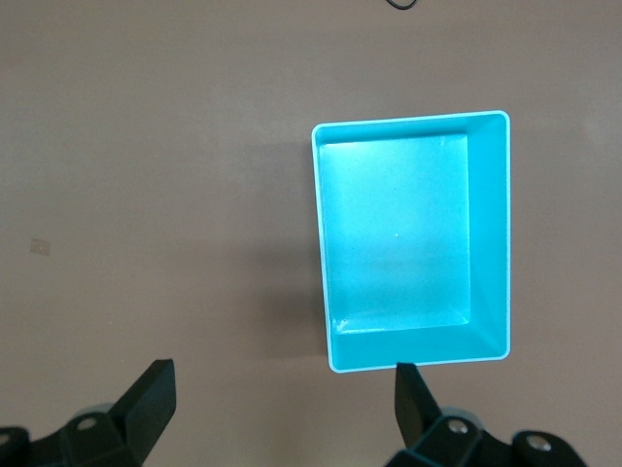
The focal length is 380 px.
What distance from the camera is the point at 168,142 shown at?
1.808ft

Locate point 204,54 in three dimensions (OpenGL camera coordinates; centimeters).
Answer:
(-15.6, 25.8, -53.5)

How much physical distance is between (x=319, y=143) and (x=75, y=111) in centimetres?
35.9

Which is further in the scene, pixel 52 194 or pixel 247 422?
pixel 247 422

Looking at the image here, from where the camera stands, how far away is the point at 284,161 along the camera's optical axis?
55.6 centimetres

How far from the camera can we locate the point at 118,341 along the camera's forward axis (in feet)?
1.944

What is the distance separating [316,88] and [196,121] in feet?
0.592

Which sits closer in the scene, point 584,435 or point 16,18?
point 16,18

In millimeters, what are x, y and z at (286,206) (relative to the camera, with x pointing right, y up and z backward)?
(-41, 42, -566)

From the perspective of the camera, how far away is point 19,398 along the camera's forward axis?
1.984ft

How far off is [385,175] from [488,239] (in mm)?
170

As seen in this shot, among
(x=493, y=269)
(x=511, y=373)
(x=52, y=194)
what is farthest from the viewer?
(x=511, y=373)

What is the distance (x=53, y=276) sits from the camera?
0.578 m

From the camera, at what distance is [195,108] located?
545mm

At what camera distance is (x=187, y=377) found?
60.2 cm

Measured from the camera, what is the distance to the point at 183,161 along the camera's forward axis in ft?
1.822

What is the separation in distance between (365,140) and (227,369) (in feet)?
1.361
